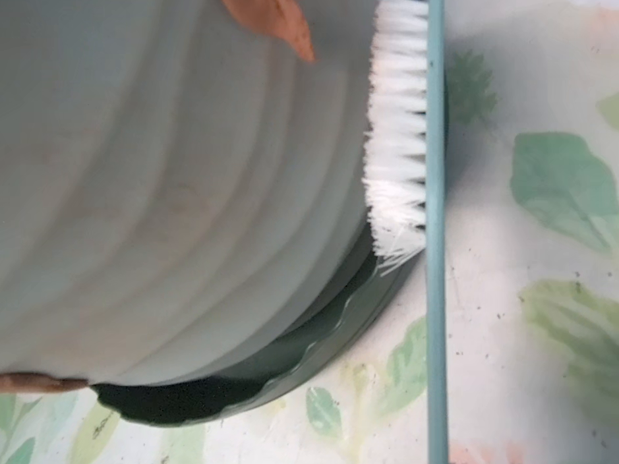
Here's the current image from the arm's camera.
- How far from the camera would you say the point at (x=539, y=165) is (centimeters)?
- 14.5 cm.
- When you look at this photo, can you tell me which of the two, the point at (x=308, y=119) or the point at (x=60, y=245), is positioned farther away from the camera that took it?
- The point at (x=308, y=119).
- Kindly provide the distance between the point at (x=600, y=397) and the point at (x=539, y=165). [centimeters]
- 7.5 cm.
